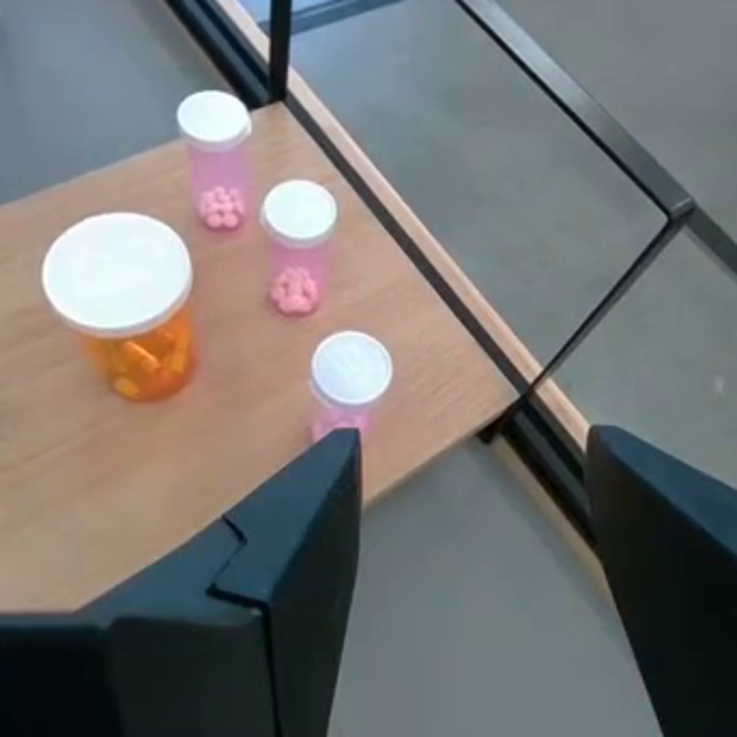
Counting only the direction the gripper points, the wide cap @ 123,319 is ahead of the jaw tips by one hundred ten millimetres.
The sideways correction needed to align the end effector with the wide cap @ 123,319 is one hundred one millimetres left.
